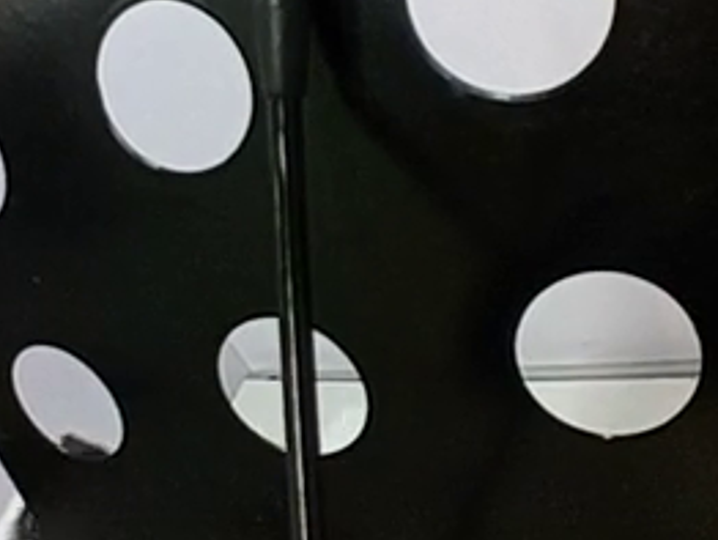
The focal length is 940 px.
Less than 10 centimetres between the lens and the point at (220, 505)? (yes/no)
No
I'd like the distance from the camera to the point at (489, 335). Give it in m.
About 0.108 metres
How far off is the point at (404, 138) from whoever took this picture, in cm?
About 10.0 centimetres
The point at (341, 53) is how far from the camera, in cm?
About 9.8 centimetres
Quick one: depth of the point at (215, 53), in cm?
About 10.4 centimetres
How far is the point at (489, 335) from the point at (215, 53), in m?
About 0.045 metres
